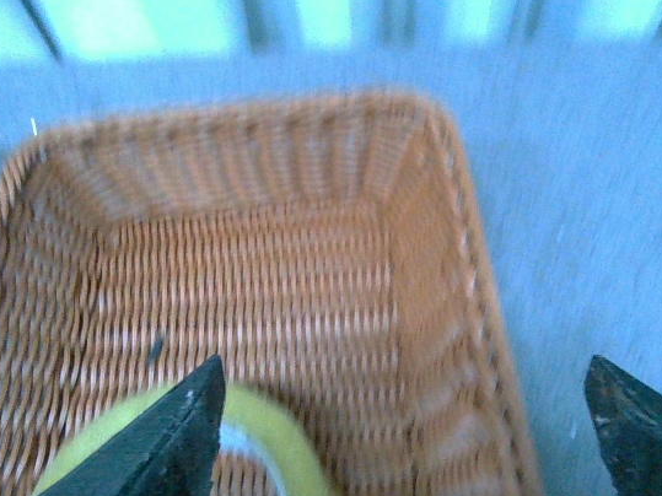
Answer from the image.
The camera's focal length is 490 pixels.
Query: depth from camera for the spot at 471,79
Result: 38.5cm.
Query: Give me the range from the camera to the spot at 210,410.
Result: 9.4cm.
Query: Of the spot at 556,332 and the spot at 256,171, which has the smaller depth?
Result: The spot at 556,332.
